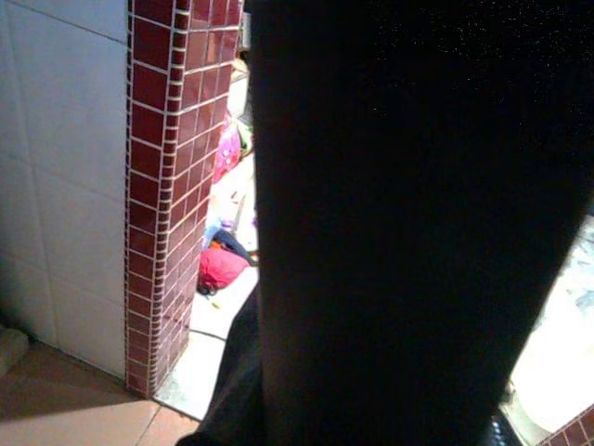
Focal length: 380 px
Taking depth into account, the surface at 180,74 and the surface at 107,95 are 12 centimetres apart.
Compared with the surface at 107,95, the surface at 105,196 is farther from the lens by 9 centimetres.
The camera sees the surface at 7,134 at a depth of 59 centimetres.
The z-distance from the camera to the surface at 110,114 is 51 centimetres.
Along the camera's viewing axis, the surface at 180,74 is 46 centimetres out.
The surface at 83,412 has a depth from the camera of 80 centimetres.
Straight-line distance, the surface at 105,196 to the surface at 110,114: 14 centimetres.
